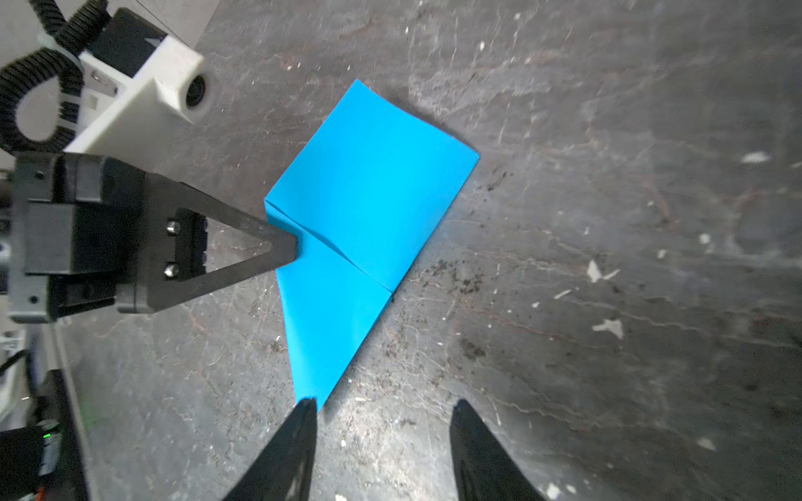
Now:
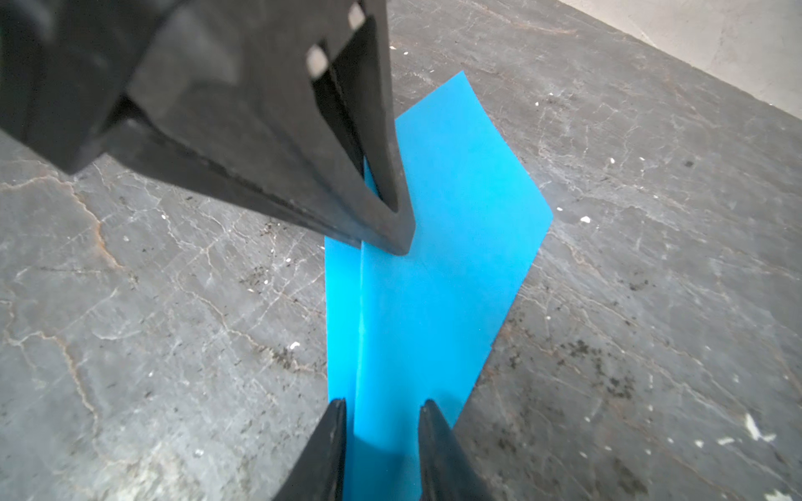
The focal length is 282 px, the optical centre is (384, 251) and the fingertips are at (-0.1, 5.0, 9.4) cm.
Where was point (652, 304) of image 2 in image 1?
[507, 195]
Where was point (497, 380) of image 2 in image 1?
[383, 315]
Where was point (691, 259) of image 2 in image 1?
[559, 119]
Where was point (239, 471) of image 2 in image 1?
[270, 405]
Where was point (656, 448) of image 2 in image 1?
[496, 321]
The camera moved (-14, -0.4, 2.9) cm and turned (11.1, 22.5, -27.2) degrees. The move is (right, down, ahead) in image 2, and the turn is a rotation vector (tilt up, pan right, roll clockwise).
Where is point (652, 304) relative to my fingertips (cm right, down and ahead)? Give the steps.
In image 1: (507, 195)
Lens distortion: small
Without the rotation = (507, 195) rotated by (-11.1, -22.5, 27.2) degrees = (391, 283)
Disparity in x = 391 − 652 = -261 px
Pixels from centre = 391 − 384 = 7 px
Depth = (focal length × move right − pixels from centre × move ahead) ÷ disparity = (282 × (-14) − 7 × 2.9) ÷ (-261) = (-3948 − 20.3) ÷ (-261) = -3968.3 ÷ (-261) = 15.2 cm
Right of the camera ≈ 14.6 cm
Down from the camera ≈ 2.7 cm
Offset = (right, down, depth) − fingertips = (14.6, 2.7, 15.2) − (-0.1, 5.0, 9.4) = (14.7, -2.3, 5.8) cm
Between the fingers? no
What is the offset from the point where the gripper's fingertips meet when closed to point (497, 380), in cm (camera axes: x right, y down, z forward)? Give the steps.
In image 1: (383, 315)
Lens distortion: small
Without the rotation = (383, 315) rotated by (-11.1, -22.5, 27.2) degrees = (215, 347)
Disparity in x = 215 − 497 = -282 px
Pixels from centre = 215 − 384 = -169 px
Depth = (focal length × move right − pixels from centre × move ahead) ÷ disparity = (282 × (-14) − (-169) × 2.9) ÷ (-282) = (-3948 − (-490.1)) ÷ (-282) = -3457.9 ÷ (-282) = 12.3 cm
Right of the camera ≈ 5.0 cm
Down from the camera ≈ 5.3 cm
Offset = (right, down, depth) − fingertips = (5.0, 5.3, 12.3) − (-0.1, 5.0, 9.4) = (5.1, 0.3, 2.9) cm
Between the fingers? no
